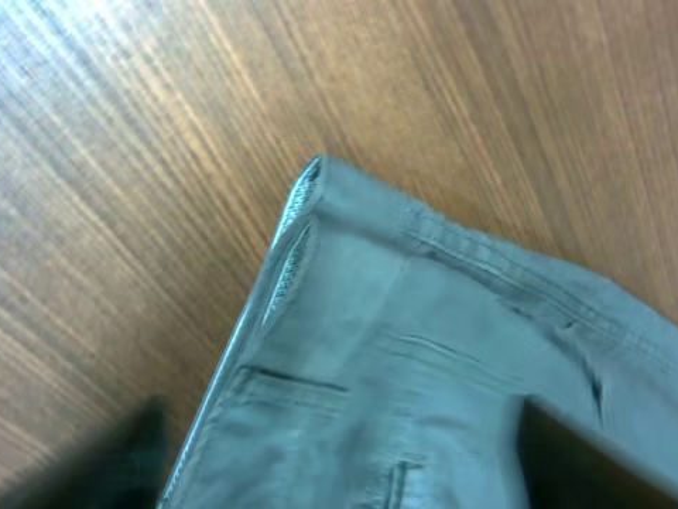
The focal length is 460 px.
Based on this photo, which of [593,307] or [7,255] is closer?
[7,255]

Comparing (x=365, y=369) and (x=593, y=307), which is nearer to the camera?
(x=365, y=369)

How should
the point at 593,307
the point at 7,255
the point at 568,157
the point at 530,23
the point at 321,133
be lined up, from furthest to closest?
1. the point at 593,307
2. the point at 568,157
3. the point at 530,23
4. the point at 321,133
5. the point at 7,255

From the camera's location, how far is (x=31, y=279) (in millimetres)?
149

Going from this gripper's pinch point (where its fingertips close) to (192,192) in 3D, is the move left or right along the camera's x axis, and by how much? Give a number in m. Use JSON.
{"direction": "left", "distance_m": 0.051}

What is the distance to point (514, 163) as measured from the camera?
21.3cm

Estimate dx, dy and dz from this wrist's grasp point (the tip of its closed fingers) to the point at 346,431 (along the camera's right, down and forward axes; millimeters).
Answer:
(4, 49, 120)

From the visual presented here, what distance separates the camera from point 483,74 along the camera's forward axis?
0.636 feet

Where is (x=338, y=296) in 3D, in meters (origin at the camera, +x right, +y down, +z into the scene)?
(0.000, 0.017, 0.192)

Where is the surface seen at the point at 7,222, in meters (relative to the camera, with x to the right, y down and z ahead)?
(-0.103, -0.010, 0.142)

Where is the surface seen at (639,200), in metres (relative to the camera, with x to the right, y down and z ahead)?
(0.169, -0.031, 0.254)

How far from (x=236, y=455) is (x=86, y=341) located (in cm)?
7.8

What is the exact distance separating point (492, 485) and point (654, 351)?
0.141 m

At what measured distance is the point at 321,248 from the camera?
18.3 centimetres

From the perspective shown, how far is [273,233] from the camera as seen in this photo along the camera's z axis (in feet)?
0.579

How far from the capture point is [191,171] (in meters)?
0.159

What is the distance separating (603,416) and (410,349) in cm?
16.9

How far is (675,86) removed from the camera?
0.793 feet

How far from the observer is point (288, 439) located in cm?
20.2

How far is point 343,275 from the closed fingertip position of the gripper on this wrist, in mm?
99

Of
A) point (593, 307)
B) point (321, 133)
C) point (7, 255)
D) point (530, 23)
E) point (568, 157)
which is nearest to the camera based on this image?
point (7, 255)

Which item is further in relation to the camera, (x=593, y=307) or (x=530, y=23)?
(x=593, y=307)

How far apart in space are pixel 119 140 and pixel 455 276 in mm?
149

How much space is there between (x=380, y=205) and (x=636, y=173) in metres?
0.159

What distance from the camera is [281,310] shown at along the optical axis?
18.4cm

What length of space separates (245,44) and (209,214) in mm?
59

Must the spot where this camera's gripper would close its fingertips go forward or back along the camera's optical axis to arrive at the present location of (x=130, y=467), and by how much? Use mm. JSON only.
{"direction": "back", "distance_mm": 20}
